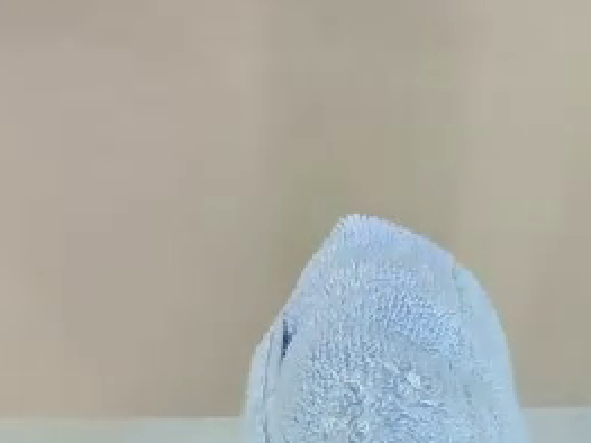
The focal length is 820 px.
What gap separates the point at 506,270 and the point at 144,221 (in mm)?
179

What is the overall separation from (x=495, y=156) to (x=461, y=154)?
0.017 m

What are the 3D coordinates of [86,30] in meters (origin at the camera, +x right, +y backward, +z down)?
(-0.099, -0.373, -0.092)

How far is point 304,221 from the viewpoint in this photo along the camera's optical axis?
38.9cm

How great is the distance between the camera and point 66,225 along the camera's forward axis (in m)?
0.389

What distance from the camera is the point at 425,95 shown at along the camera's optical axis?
0.378m

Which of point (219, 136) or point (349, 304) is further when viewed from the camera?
point (219, 136)

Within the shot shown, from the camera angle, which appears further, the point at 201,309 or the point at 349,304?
the point at 201,309

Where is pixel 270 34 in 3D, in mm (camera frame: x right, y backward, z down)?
(-12, -373, -87)

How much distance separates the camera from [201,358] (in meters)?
0.401

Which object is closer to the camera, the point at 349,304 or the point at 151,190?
the point at 349,304

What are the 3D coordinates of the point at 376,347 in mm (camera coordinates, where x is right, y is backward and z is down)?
(16, -161, 25)

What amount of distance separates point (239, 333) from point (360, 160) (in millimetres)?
104

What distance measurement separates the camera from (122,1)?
0.370m

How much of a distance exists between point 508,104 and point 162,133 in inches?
6.49

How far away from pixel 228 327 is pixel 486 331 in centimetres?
23.3

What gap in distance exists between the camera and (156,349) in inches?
15.78

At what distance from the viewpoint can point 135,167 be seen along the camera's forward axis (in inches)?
15.13

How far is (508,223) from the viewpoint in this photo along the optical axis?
0.389 metres

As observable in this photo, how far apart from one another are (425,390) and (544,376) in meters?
0.280

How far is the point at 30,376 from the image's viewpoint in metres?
0.404
